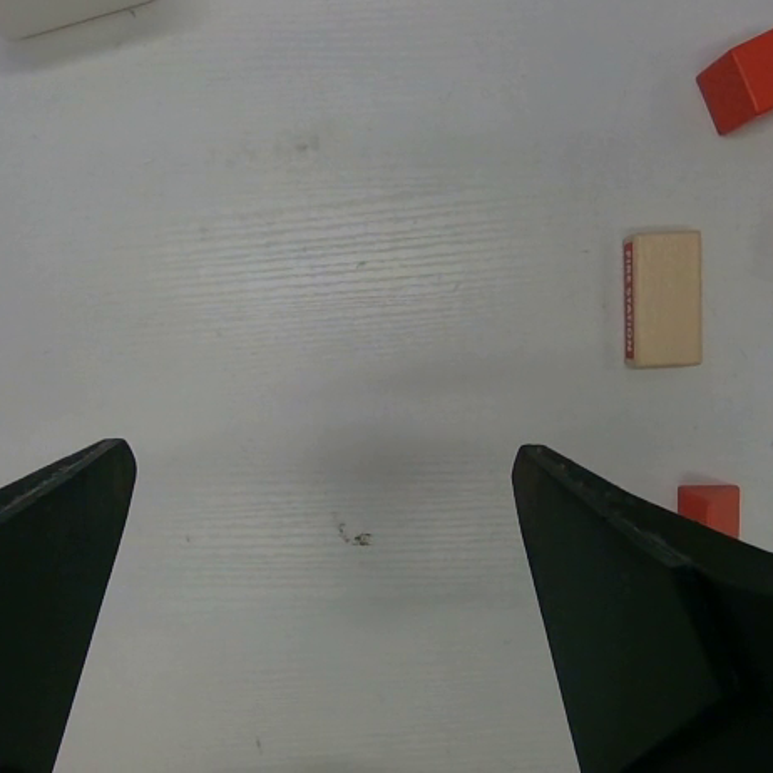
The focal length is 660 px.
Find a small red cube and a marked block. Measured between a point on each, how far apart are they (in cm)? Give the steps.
Small red cube: pixel (767, 71), depth ≈ 26.3 cm
Marked block: pixel (663, 261), depth ≈ 28.6 cm
Offset in the image plane ≈ 8.1 cm
Depth offset = 28.6 − 26.3 = 2.3 cm
Total distance = √(offset in the image plane² + depth offset²) = √(8.1² + 2.3²) = 8.4 cm
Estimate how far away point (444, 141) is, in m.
0.30
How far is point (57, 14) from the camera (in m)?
0.29
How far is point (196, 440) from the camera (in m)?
0.32
